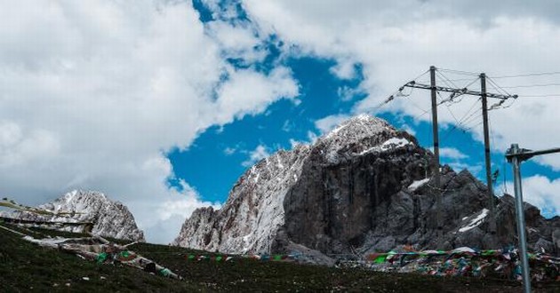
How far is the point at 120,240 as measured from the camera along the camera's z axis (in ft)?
199

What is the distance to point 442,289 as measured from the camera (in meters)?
40.5

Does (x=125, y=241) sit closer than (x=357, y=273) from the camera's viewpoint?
No

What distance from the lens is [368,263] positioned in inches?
2415

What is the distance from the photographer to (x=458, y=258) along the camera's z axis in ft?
166

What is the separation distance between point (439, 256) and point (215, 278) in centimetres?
2324

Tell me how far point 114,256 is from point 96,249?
4.27 feet

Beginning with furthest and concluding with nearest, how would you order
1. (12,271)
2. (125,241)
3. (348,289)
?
(125,241)
(348,289)
(12,271)

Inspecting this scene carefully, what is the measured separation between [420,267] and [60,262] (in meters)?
33.1

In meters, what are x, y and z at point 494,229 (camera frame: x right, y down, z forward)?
(24.14, 9.35, 69.31)

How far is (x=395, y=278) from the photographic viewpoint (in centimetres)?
4275

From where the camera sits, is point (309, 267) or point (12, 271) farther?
point (309, 267)

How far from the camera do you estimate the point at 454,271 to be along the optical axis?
4856 cm

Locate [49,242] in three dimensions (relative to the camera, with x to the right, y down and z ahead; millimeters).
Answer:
(-14372, 6009, 38406)

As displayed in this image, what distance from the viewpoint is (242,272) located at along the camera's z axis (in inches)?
1754

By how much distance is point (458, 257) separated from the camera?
167 ft

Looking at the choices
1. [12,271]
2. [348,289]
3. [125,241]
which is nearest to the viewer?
[12,271]

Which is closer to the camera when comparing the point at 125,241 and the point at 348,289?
the point at 348,289

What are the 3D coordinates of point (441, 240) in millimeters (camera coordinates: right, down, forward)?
(18730, 10887, 71562)

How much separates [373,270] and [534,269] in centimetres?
1315

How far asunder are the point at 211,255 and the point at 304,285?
14460 millimetres

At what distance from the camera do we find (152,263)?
38.3m

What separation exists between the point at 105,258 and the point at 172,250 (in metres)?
17.4
